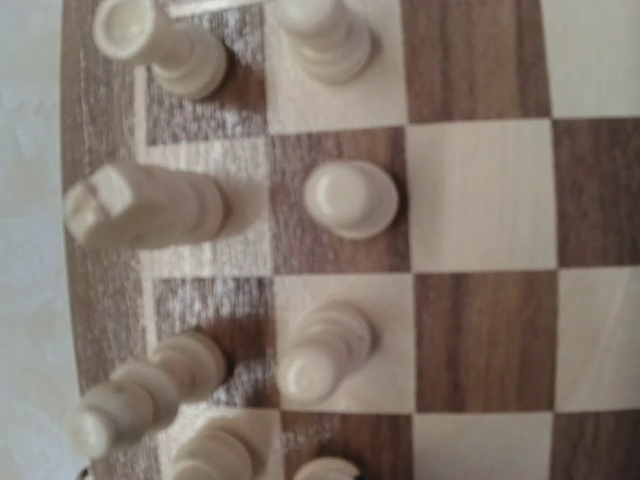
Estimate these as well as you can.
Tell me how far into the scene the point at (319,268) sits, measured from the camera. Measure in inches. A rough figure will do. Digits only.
4
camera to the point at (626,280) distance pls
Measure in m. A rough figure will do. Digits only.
0.09
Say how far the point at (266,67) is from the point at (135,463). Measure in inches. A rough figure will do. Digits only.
4
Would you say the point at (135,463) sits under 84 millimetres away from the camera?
no
